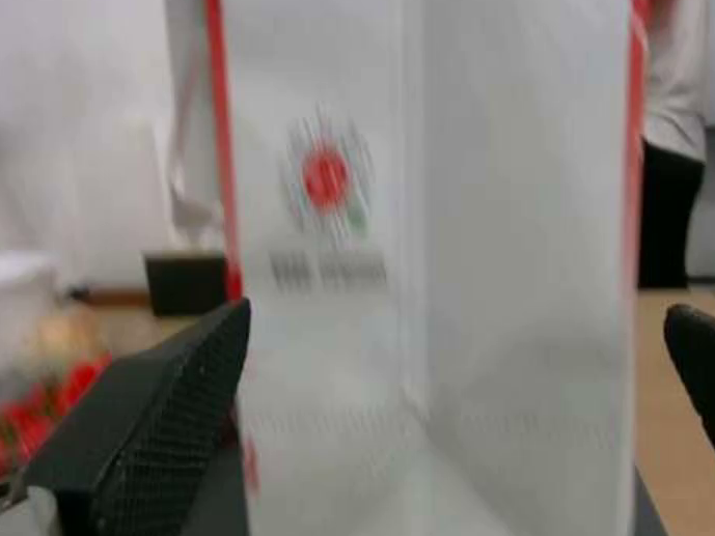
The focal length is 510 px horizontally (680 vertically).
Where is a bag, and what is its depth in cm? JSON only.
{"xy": [432, 282], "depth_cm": 23.4}
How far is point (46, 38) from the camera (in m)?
0.83
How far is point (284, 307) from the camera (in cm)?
24.0
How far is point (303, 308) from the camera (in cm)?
24.0
